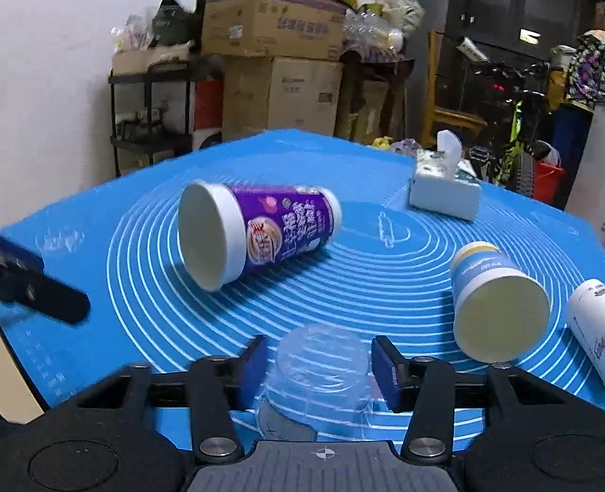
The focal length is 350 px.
In terms of distance from the camera, does the spot at (364, 422) exceed the tissue box at (445, 190)? True or false?
Answer: False.
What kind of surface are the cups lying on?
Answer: They are lying on a blue surface patterned with white curved lines.
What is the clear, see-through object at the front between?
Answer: It is between the two black fingers of the gripper.
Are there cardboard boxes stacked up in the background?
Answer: Yes, large cardboard boxes are stacked at the back of the room.
the depth at the blue-white cup at (492, 299)? (Unit: mm) Roughly is fine.
Answer: About 192 millimeters.
